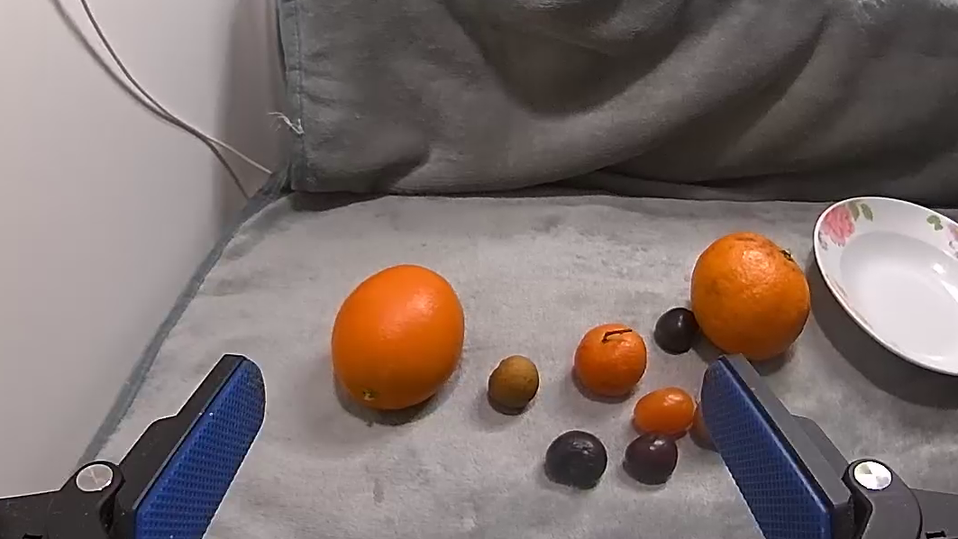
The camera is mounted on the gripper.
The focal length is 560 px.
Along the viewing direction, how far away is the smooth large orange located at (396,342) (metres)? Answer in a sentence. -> Along the camera's viewing axis, the smooth large orange located at (396,342) is 0.241 m out.
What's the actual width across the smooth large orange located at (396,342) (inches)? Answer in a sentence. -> Side to side, the width of the smooth large orange located at (396,342) is about 2.5 in.
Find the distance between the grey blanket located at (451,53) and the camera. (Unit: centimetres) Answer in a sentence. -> Seen from the camera, the grey blanket located at (451,53) lies at a depth of 38.4 cm.
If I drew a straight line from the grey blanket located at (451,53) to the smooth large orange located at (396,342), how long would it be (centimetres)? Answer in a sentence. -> The vector from the grey blanket located at (451,53) to the smooth large orange located at (396,342) has a length of 22.2 cm.
